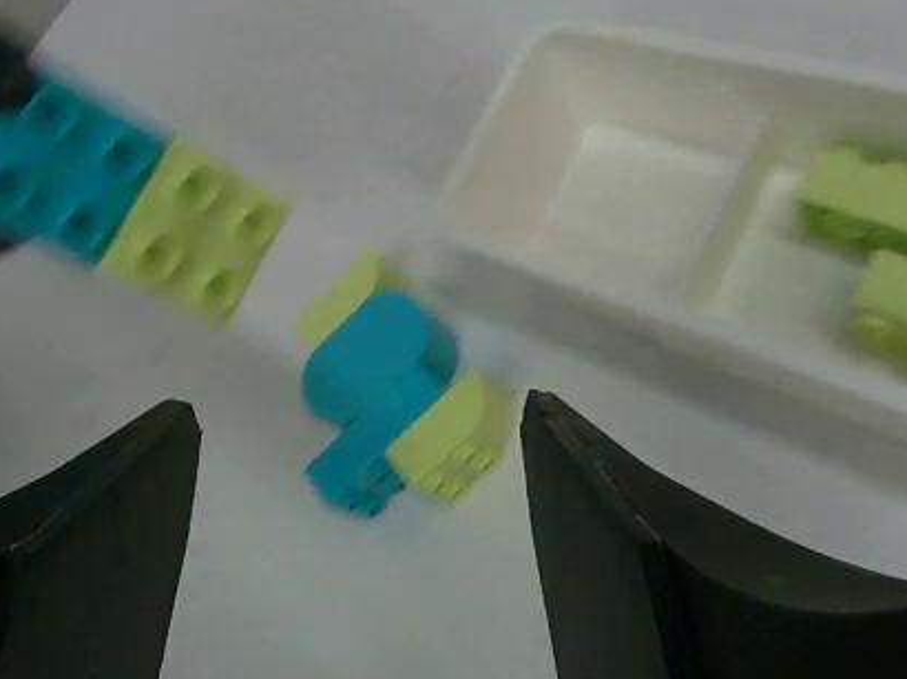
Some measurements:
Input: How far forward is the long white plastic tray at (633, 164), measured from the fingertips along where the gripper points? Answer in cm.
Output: 19.0 cm
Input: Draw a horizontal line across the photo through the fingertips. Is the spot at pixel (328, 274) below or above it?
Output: Above
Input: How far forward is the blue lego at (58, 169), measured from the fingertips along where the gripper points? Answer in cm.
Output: 4.5 cm
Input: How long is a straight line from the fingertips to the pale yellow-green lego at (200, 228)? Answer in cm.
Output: 5.8 cm
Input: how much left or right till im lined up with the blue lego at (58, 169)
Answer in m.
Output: Left 0.058 m
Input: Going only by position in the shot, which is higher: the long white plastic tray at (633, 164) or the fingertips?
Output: The long white plastic tray at (633, 164)
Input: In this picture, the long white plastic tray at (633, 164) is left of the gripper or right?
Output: Right
